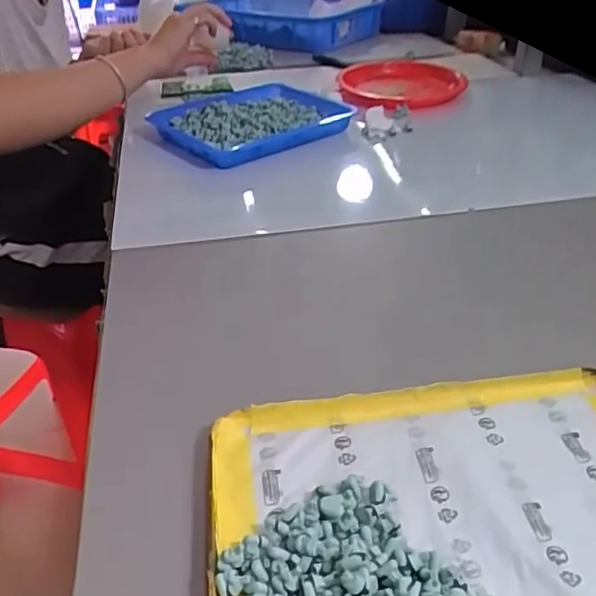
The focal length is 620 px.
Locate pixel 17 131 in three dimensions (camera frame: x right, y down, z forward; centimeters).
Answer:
(-30.9, -18.4, 67.8)

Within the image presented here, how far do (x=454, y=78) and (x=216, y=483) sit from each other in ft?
2.427

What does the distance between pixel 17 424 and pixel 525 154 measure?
1.277 m

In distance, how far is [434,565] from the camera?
269mm

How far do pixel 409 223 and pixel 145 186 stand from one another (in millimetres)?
306

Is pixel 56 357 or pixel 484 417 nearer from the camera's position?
pixel 484 417

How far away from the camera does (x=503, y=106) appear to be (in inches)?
45.60

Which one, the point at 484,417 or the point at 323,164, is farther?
the point at 323,164

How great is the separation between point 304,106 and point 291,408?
54.2 centimetres

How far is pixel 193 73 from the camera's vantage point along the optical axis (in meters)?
0.966

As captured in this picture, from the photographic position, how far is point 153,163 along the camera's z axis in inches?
28.43

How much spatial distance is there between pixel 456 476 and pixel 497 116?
101.1 cm

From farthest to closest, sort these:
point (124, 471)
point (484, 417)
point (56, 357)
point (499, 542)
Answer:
point (56, 357), point (124, 471), point (484, 417), point (499, 542)

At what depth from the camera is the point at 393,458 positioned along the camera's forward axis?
333mm

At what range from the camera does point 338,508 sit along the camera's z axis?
294 mm

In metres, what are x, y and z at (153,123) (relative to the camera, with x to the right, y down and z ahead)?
(-0.174, -0.212, 0.746)

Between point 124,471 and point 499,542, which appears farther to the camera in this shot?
point 124,471

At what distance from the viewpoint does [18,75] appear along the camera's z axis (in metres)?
0.676

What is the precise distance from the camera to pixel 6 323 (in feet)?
3.330

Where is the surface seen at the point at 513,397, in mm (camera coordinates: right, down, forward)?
(129, 59, 367)

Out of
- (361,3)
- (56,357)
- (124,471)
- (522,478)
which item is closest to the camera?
(522,478)

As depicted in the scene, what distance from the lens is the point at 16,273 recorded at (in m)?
0.965

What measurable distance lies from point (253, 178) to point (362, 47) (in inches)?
25.68
